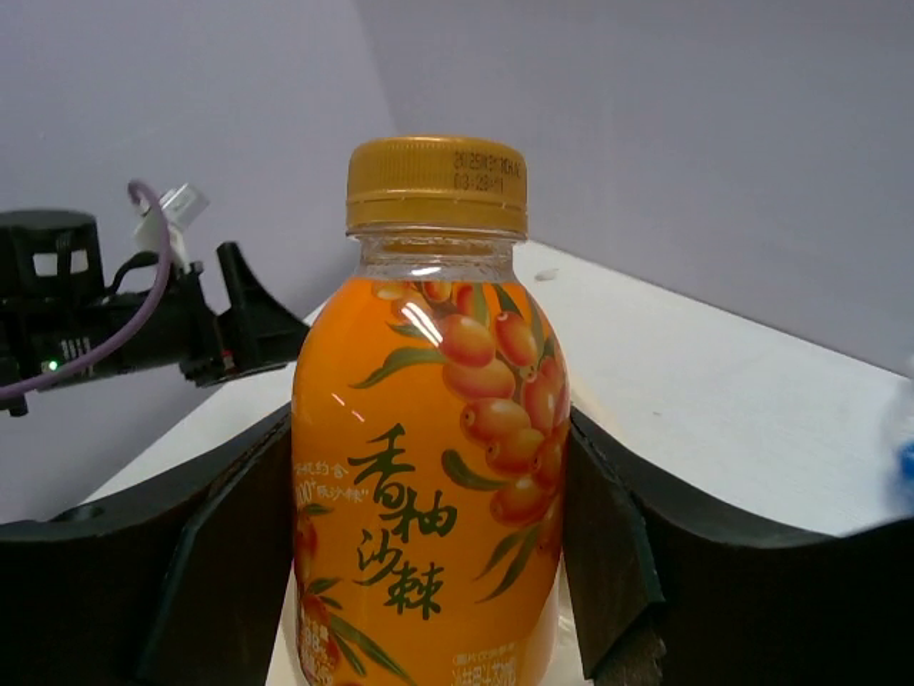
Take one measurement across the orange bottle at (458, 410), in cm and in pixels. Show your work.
True size: about 5.7 cm
Edges: (292, 410), (569, 410)
Size in pixels = 569 - 292 = 277 px
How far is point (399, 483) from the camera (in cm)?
10.1
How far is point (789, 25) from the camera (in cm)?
42.6
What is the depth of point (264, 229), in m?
0.79
